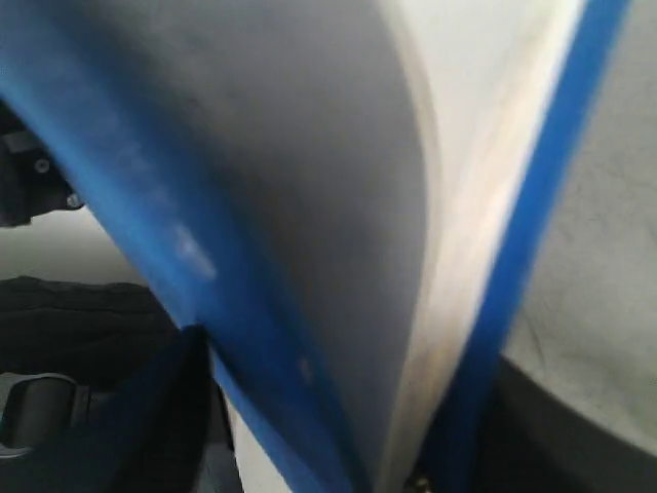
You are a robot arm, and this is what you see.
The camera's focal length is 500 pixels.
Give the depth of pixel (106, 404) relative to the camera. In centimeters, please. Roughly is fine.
8 cm.
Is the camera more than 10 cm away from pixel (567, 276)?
Yes.
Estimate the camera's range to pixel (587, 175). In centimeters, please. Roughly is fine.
14 cm.
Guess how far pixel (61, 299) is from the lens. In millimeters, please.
611 mm.
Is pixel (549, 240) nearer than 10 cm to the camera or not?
No.
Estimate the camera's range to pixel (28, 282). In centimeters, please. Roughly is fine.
65 cm.
